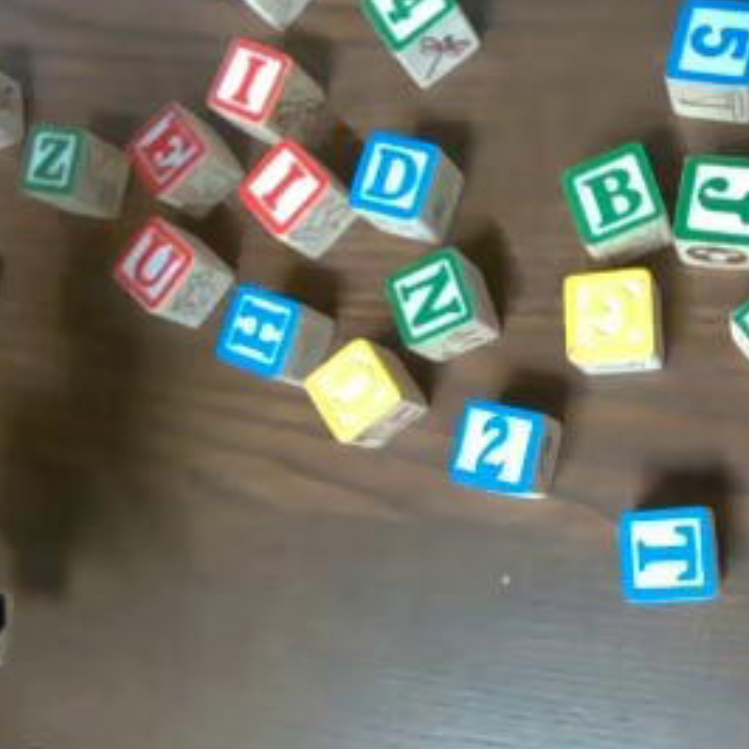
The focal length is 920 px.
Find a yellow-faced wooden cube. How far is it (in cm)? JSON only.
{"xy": [612, 299], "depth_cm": 31.5}
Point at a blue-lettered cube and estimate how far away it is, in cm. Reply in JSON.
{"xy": [719, 60], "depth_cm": 30.9}
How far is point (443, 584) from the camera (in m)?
0.36
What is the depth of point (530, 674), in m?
0.34
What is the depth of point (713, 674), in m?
0.33
